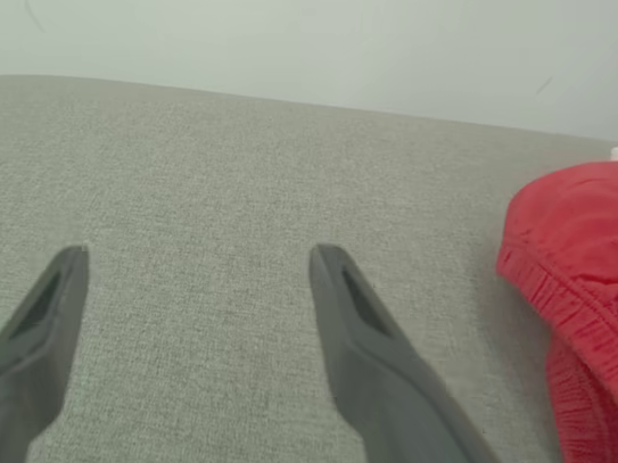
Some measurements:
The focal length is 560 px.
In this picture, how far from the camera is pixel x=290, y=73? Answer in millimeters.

651 mm.

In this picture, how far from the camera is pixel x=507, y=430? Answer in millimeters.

229 mm.

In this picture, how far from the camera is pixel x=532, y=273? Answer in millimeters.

249 mm.

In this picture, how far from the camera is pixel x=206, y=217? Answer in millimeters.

302 mm.

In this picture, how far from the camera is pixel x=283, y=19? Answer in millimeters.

621 mm.

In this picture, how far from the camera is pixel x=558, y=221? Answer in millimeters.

253 mm.

